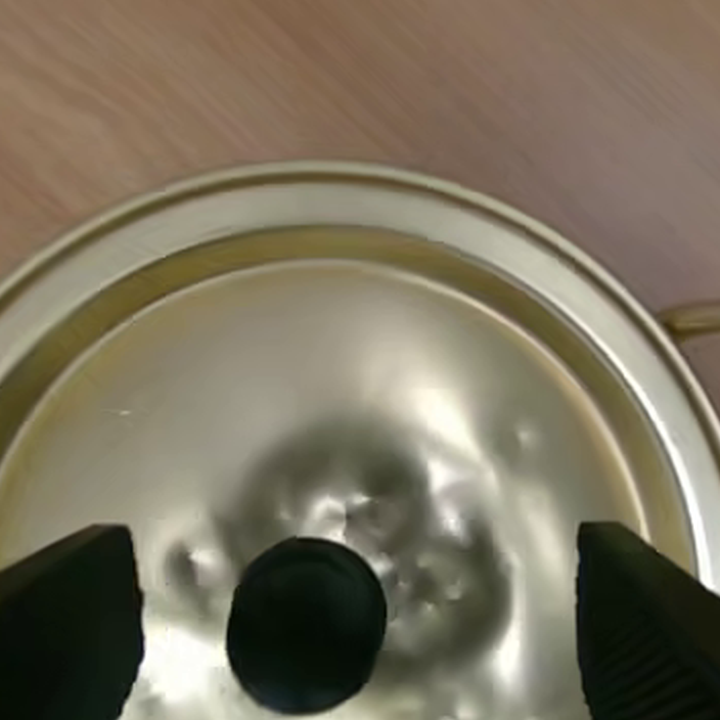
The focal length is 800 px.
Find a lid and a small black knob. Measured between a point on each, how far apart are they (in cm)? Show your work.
Lid: at (387, 395), depth ≈ 15.7 cm
Small black knob: at (305, 626), depth ≈ 12.1 cm
Offset in the image plane ≈ 3.5 cm
Depth offset = 15.7 - 12.1 = 3.6 cm
Straight-line distance = √(offset in the image plane² + depth offset²) = √(3.5² + 3.6²) = 5.0 cm
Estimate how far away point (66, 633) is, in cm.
9.9
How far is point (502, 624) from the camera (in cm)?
15.1
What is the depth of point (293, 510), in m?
0.152
